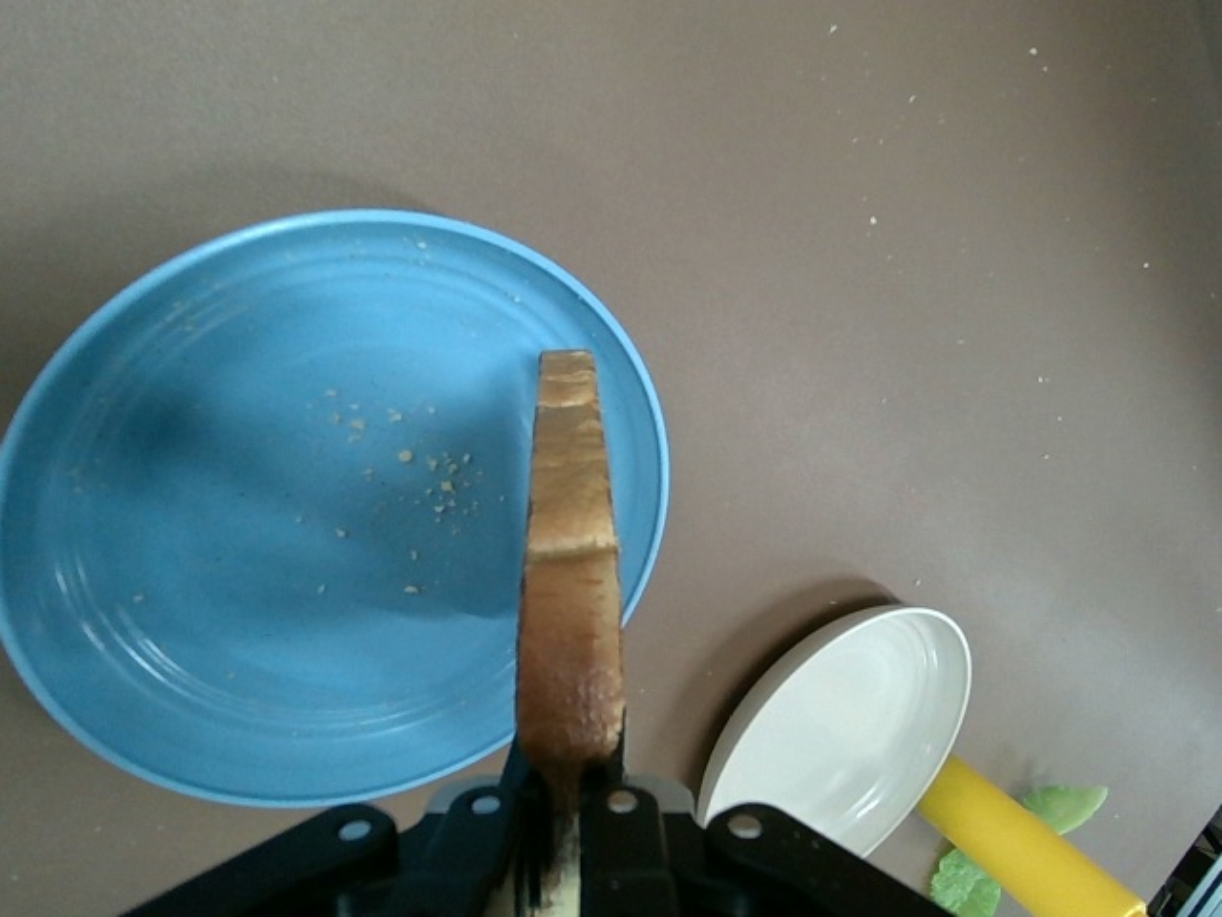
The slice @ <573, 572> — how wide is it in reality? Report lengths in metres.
I'd estimate 0.018 m.
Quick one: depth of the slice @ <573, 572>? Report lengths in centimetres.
14.0 cm, roughly.
